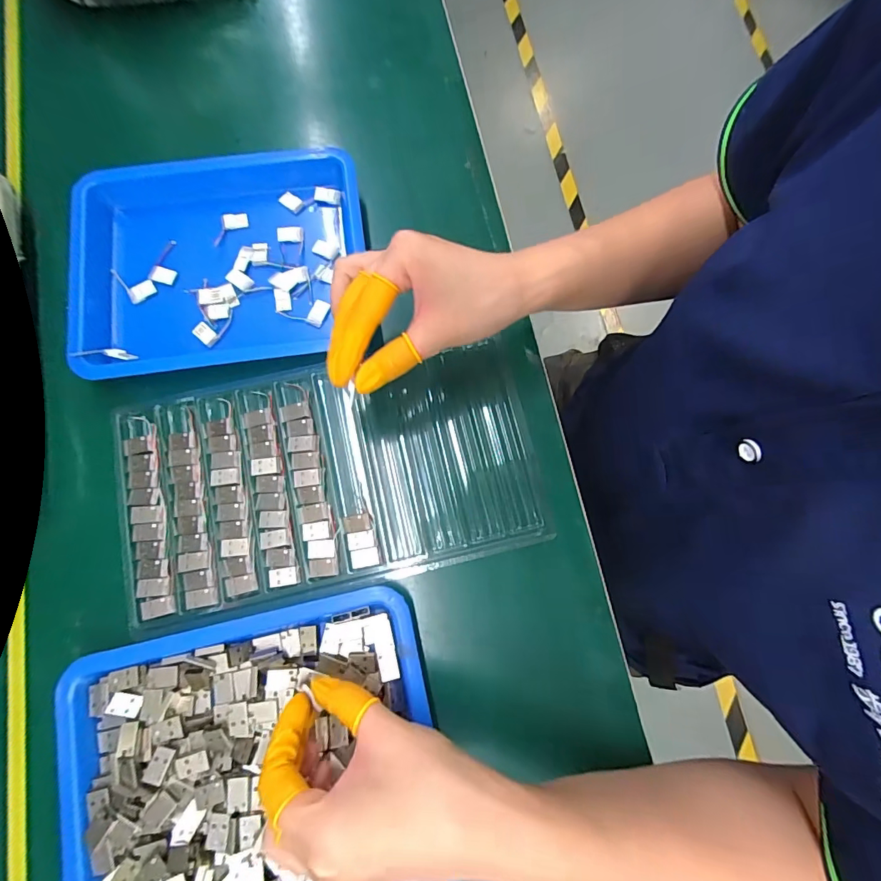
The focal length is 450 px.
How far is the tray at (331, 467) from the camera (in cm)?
32.2
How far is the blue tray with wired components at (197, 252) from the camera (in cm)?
34.3
